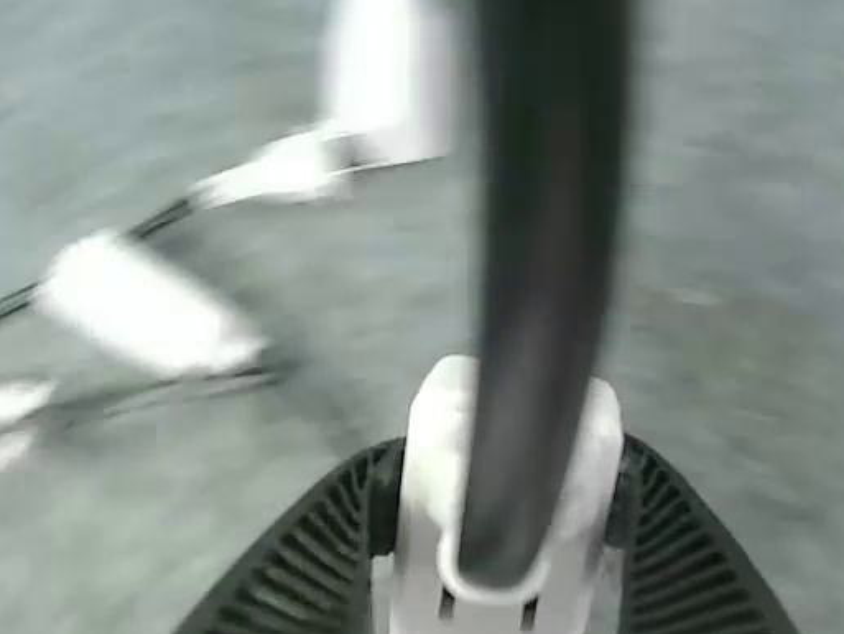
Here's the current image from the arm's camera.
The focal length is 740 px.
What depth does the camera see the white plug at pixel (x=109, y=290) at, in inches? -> 9.5 inches.
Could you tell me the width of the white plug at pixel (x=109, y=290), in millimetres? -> 33 millimetres.
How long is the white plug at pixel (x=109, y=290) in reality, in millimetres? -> 72 millimetres.
